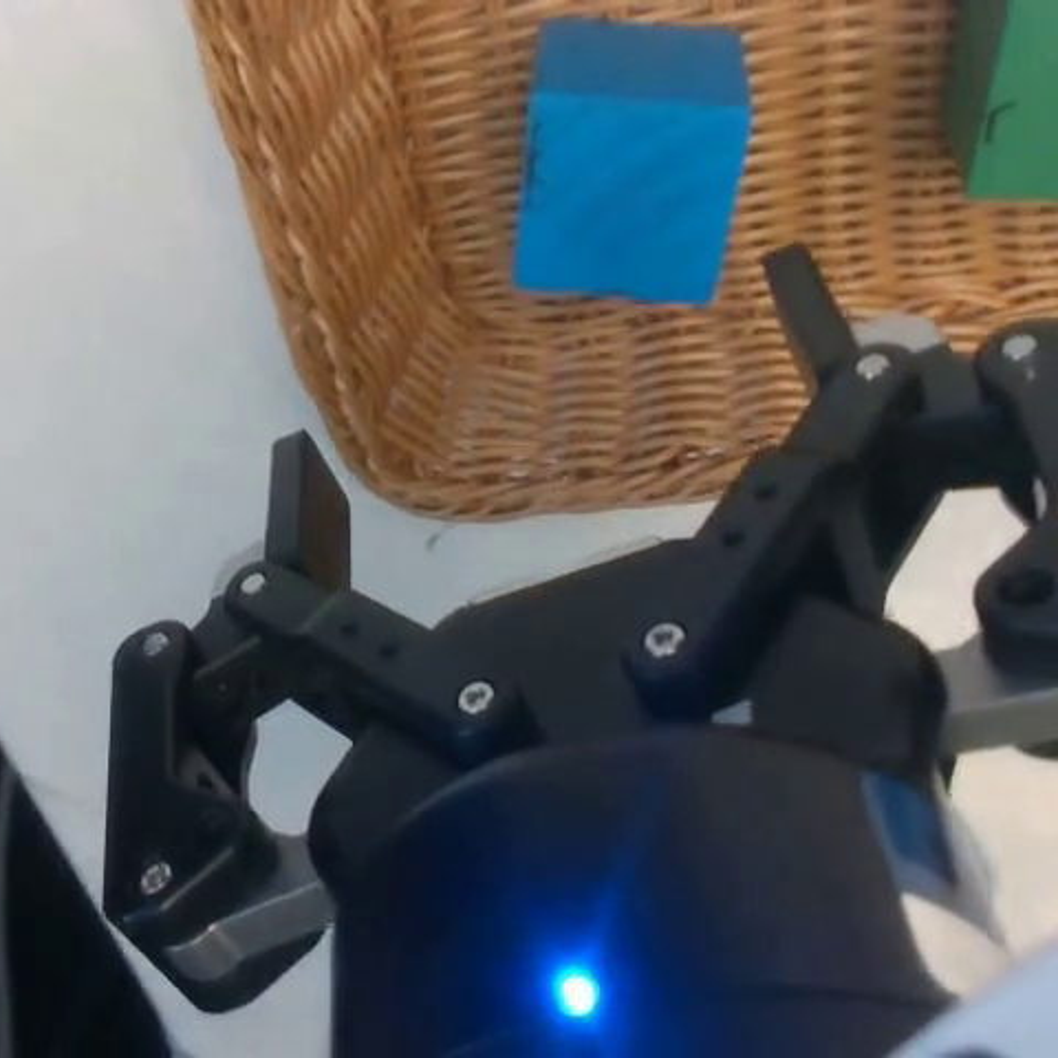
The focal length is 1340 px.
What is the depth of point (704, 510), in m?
0.441
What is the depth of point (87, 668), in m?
0.555
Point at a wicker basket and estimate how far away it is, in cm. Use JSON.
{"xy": [375, 329], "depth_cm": 37.8}
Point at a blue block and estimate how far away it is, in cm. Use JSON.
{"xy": [635, 157], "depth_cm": 30.4}
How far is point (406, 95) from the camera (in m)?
0.362
